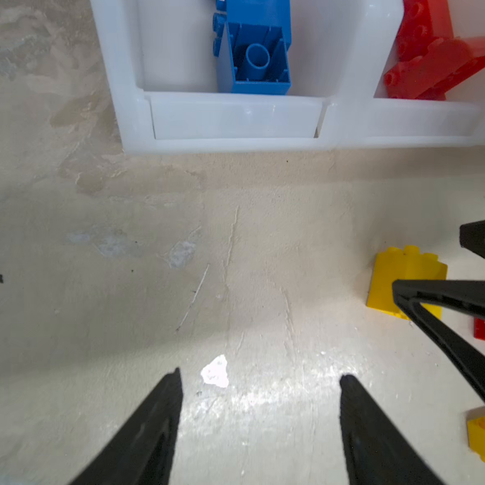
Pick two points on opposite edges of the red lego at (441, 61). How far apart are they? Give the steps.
Actual size ≈ 3.3 cm
Endpoints: (431, 43), (456, 85)
Size in the image = √((456 - 431)² + (85 - 43)²) = 49 px
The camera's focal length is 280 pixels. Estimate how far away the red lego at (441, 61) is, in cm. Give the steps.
Depth = focal length · actual size / size in the image = 280 · 3.3 / 49 = 18.9 cm
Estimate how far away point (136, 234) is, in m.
0.162
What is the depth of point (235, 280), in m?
0.175
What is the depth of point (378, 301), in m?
0.192
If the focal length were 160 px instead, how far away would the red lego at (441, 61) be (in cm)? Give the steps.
Depth = focal length · actual size / size in the image = 160 · 3.3 / 49 = 10.8 cm
